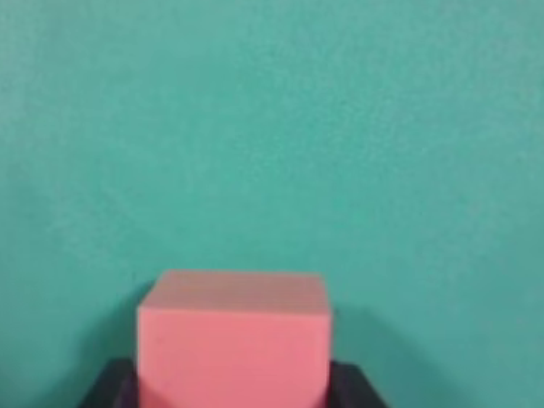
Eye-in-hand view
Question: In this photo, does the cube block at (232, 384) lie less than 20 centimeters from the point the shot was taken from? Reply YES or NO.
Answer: YES

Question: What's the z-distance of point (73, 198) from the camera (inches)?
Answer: 6 inches

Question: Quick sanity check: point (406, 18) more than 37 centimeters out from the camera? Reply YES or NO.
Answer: NO

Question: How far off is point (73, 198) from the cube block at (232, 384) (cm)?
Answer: 6 centimeters

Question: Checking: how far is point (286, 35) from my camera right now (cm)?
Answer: 15 centimeters

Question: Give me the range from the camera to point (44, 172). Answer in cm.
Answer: 15 centimeters

